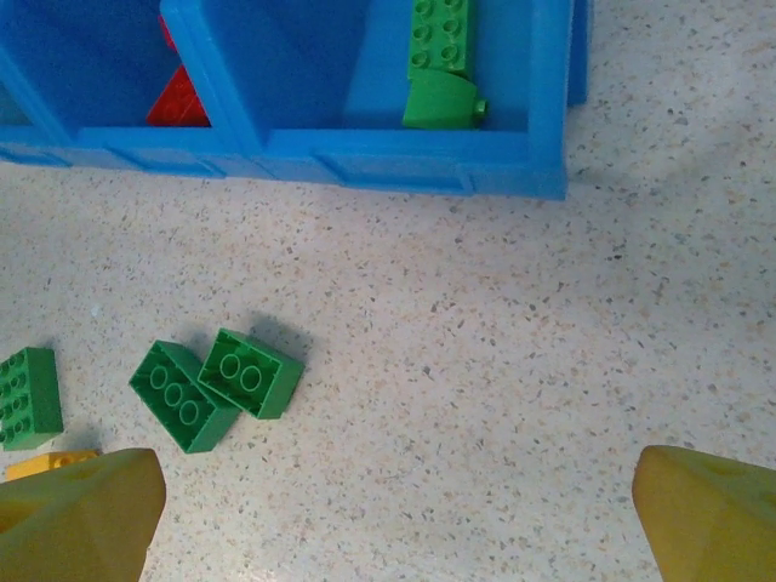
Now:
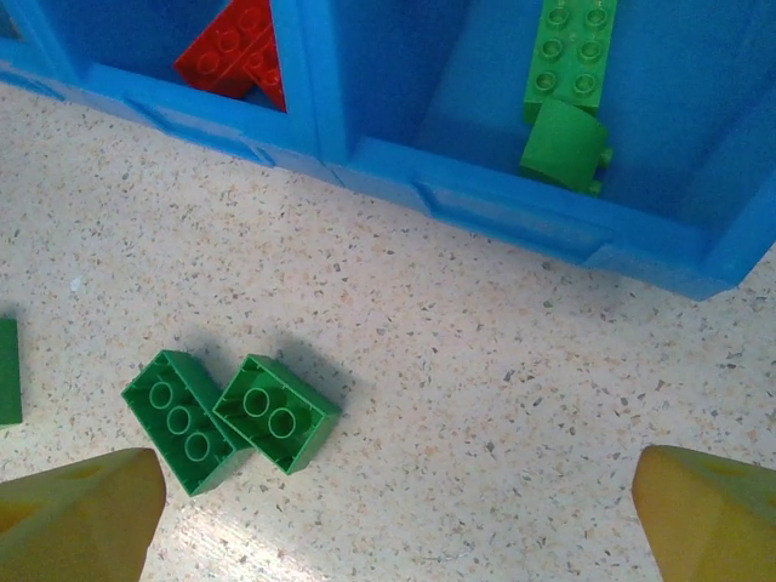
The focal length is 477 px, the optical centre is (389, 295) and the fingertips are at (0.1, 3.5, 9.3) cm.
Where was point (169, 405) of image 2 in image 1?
[165, 384]
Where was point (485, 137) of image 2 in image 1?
[390, 118]
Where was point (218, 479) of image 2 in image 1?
[211, 441]
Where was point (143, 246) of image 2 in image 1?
[142, 269]
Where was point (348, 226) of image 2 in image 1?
[294, 215]
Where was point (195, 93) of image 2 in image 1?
[154, 130]
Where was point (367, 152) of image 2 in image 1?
[277, 140]
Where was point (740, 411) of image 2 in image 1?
[630, 293]
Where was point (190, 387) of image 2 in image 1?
[180, 365]
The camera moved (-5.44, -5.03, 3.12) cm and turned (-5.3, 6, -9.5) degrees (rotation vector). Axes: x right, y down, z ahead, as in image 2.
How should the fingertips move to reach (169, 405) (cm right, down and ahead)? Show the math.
In image 1: (165, 384)
Lens distortion: small
Without the rotation = (165, 384) rotated by (5.3, -6, 9.5) degrees = (95, 299)
Shift in y = 299 - 405 = -106 px
Pixels from centre = 299 - 295 = 4 px
Depth = (focal length * move down - pixels from centre * move ahead) / shift = (477 * (-5.03) - 4 * 3.12) / (-106) = (-2399.31 - 12.48) / (-106) = -2411.79 / (-106) = 22.8 cm
Right of the camera = (x - centre x) * depth / focal length = (169 - 389) * 22.8 / 477 = -10.5 cm
Down from the camera = (y - centre y) * depth / focal length = (405 - 295) * 22.8 / 477 = 5.3 cm
From the fingertips = (right, down, depth) - fingertips = (-10.5, 5.3, 22.8) - (0.1, 3.5, 9.3) = (-10.6, 1.8, 13.5) cm
Between the fingers? no
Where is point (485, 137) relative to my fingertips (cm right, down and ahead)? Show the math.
In image 1: (390, 118)
Lens distortion: small
Without the rotation = (390, 118) rotated by (5.3, -6, 9.5) degrees = (373, 64)
Shift in x = 373 - 485 = -112 px
Pixels from centre = 373 - 389 = -16 px
Depth = (focal length * move right - pixels from centre * move ahead) / shift = (477 * (-5.44) - (-16) * 3.12) / (-112) = (-2594.88 - (-49.92)) / (-112) = -2544.96 / (-112) = 22.7 cm
Right of the camera = (x - centre x) * depth / focal length = (485 - 389) * 22.7 / 477 = 4.6 cm
Down from the camera = (y - centre y) * depth / focal length = (137 - 295) * 22.7 / 477 = -7.5 cm
From the fingertips = (right, down, depth) - fingertips = (4.6, -7.5, 22.7) - (0.1, 3.5, 9.3) = (4.5, -11.0, 13.4) cm
Between the fingers? no
